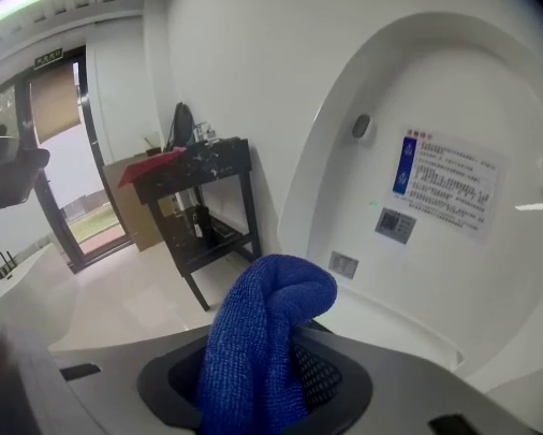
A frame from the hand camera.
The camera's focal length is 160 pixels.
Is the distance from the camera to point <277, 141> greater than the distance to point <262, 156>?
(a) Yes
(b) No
(b) No
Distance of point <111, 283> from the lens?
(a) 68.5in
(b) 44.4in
(b) 44.4in
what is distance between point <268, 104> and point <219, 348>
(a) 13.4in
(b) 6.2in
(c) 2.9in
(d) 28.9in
(d) 28.9in
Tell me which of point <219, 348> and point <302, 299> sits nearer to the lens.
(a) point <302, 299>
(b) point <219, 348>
(b) point <219, 348>
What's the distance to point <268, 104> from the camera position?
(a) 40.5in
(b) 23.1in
(b) 23.1in
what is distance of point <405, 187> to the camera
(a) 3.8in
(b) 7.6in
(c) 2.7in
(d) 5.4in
(b) 7.6in
